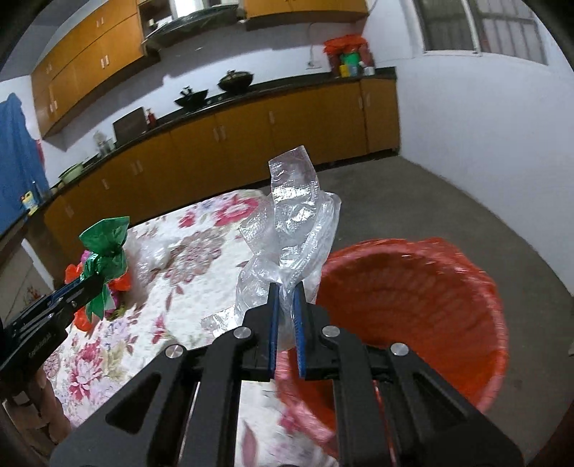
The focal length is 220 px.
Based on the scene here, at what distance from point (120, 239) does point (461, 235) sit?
1302 mm

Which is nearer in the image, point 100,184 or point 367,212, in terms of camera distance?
point 367,212

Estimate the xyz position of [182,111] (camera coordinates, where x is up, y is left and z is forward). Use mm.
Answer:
(1179, 1007, 1745)

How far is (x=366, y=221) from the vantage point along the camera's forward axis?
3.876 feet

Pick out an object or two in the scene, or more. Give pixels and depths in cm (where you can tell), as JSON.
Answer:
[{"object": "bare concrete floor", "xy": [431, 201], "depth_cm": 119.0}, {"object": "red-lined bin", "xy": [413, 287], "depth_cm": 30.1}, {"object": "clear plastic bag", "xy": [291, 230]}]

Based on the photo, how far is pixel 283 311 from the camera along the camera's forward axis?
112 millimetres

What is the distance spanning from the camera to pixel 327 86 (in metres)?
1.413

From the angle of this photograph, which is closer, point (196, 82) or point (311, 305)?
point (311, 305)

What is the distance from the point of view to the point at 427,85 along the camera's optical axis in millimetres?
1100

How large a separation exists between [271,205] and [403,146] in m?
2.100

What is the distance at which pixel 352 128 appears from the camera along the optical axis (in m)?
1.641

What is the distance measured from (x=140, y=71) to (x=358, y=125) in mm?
2182

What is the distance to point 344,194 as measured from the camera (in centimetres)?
147.0

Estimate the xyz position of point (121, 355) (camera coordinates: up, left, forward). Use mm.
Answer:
(-181, 244, 220)

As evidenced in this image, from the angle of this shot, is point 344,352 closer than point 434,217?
Yes

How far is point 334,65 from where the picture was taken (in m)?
1.653

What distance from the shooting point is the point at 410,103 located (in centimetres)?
138.7

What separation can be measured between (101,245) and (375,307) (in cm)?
38.6
